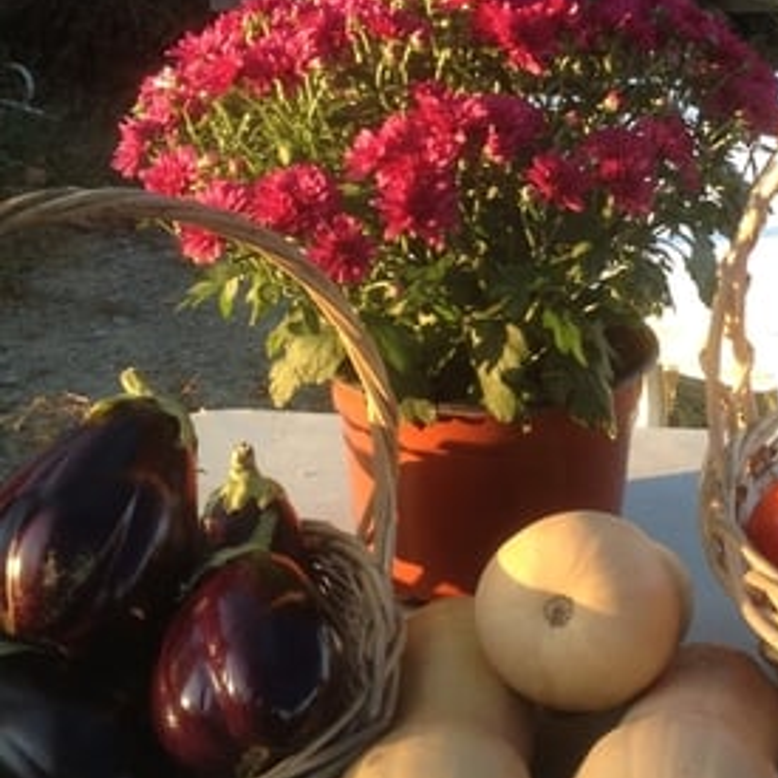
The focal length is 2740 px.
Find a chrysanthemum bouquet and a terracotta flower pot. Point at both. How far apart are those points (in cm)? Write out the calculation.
Chrysanthemum bouquet: pixel (462, 162), depth ≈ 145.7 cm
Terracotta flower pot: pixel (488, 479), depth ≈ 156.4 cm
Difference across the image ≈ 16.6 cm
Depth difference = 156.4 − 145.7 = 10.7 cm
Distance = √(difference across the image² + depth difference²) = √(16.6² + 10.7²) = 19.7 cm
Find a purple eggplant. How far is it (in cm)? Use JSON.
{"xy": [244, 669], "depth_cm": 130.5}
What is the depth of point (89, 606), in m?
1.34
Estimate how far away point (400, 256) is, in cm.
151.8
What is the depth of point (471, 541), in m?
1.59
